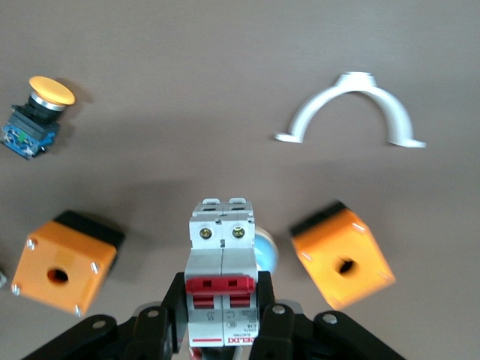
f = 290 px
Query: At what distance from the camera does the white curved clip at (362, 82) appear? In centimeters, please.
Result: 29 centimeters.
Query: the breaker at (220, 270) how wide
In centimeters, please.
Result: 3 centimeters.
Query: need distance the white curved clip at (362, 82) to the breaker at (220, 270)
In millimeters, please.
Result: 245 millimeters.
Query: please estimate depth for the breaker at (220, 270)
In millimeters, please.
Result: 138 millimeters.
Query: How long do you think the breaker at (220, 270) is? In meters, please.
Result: 0.08 meters.
